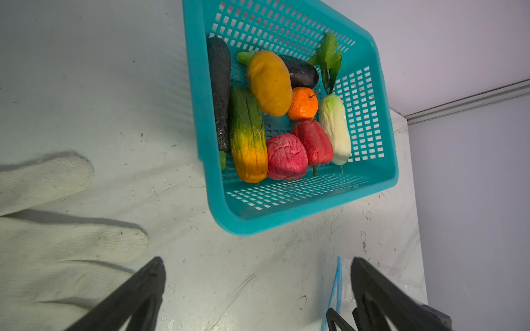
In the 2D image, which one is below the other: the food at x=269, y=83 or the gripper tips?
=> The gripper tips appear below the food at x=269, y=83 in the 2D image.
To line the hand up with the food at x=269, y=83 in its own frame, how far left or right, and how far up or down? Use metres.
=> The alignment correction needed for the food at x=269, y=83 in the end effector's frame is 0.016 m right and 0.065 m up.
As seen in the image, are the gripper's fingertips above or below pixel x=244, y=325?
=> In the image, the gripper's fingertips are above pixel x=244, y=325.
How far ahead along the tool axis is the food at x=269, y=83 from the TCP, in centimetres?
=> Moving straight along its axis, the tool tip reaches the level of the food at x=269, y=83 after 20.7 cm.
